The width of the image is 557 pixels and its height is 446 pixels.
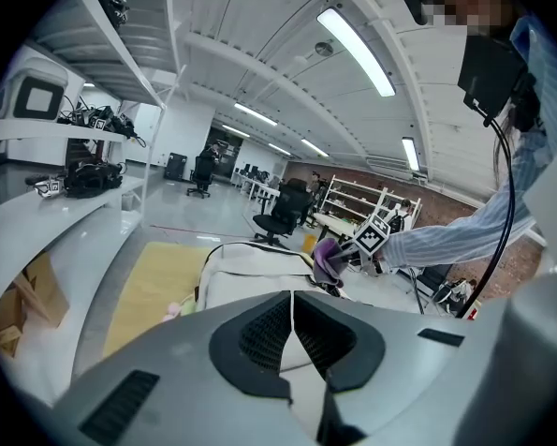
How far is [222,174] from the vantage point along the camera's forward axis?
518.1 cm

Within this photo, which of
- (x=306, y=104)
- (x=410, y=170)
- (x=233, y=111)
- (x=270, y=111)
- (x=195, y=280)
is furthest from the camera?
(x=233, y=111)

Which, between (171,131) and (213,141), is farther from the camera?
(213,141)

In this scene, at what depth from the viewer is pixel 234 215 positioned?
10.090 feet

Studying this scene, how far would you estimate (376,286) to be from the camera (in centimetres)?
212.6

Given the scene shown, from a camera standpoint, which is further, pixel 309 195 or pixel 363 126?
pixel 363 126

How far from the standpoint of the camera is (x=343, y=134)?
2.96 meters

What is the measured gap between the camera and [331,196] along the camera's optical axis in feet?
15.47

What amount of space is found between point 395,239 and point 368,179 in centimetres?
472.4

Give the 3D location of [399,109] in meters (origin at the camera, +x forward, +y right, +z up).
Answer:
(1.449, 1.924, 1.875)

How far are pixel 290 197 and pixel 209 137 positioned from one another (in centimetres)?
488.8

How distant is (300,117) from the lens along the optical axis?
325.7cm

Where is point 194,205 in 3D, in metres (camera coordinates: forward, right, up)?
(2.800, -1.795, 0.365)

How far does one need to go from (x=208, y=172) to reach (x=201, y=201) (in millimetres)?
787

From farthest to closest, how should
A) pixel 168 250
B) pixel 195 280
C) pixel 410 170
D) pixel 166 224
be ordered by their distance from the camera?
pixel 410 170
pixel 166 224
pixel 168 250
pixel 195 280

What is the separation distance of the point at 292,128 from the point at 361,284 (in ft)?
15.70

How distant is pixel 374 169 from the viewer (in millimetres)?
3706

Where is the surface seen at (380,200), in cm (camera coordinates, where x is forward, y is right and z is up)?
(342.7, 288.3, 65.7)

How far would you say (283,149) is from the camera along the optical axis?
16.663 ft

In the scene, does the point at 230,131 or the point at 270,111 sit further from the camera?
the point at 230,131

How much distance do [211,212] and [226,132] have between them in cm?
385.9

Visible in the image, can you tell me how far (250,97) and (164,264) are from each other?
4345mm

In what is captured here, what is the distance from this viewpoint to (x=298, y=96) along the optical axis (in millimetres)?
2152
